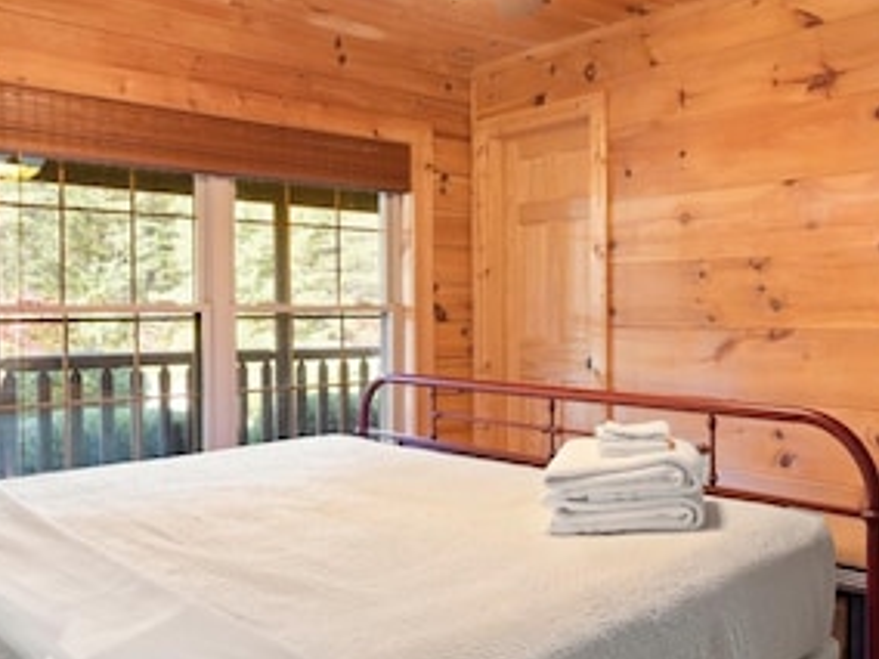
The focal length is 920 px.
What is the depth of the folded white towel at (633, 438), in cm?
205.3
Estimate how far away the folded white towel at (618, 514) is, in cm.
189.3
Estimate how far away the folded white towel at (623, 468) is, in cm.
191.6
